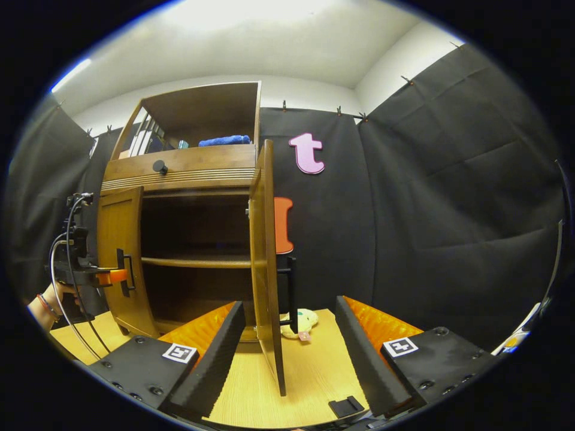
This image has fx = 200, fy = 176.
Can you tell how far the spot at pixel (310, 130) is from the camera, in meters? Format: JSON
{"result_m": 1.164}
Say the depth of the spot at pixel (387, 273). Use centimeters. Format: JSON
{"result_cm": 88.6}
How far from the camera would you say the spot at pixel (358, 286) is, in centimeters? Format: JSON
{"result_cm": 97.2}
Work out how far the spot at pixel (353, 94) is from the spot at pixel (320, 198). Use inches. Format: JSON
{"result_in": 103.7}
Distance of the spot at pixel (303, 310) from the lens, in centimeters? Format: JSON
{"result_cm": 75.5}
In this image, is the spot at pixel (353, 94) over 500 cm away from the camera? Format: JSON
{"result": false}
